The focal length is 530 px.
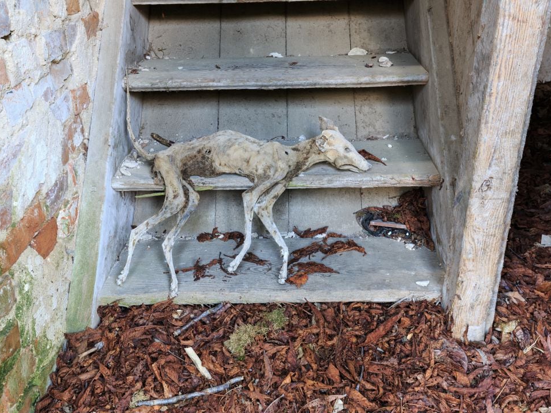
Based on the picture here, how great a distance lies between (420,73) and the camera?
222 cm

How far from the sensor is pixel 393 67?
231 cm

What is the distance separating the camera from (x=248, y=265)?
226 cm

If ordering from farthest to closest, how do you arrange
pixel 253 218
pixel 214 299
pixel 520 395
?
pixel 253 218, pixel 214 299, pixel 520 395

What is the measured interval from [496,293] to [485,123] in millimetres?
665

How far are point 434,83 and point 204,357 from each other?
139 cm

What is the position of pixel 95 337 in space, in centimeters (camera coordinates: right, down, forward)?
(-69, 50, 201)

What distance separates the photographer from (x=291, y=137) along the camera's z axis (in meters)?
2.51

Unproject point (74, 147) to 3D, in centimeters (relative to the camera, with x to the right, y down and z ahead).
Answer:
(-77, -23, 202)

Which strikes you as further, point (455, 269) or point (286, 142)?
point (286, 142)

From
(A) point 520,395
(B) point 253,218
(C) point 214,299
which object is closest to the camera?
(A) point 520,395

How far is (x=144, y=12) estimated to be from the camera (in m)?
2.59

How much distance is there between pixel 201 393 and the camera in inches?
71.3

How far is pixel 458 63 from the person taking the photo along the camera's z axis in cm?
199

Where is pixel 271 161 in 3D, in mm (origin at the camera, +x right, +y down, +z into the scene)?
(-17, -177, 2072)

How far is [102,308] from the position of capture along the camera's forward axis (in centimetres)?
211

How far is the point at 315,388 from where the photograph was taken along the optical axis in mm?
1814

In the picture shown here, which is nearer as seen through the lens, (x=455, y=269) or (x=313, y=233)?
(x=455, y=269)

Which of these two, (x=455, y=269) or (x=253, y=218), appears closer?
(x=455, y=269)

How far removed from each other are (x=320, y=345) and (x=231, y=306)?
1.30 feet

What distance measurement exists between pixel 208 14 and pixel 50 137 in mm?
1194

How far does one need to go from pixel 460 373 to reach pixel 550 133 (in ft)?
5.46

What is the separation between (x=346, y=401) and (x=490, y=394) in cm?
49
